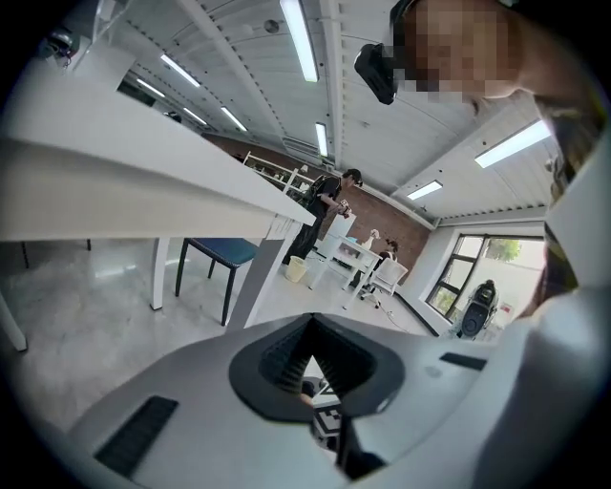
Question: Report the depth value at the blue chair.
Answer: Approx. 0.66 m.

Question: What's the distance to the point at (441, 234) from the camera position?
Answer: Approx. 3.43 m.

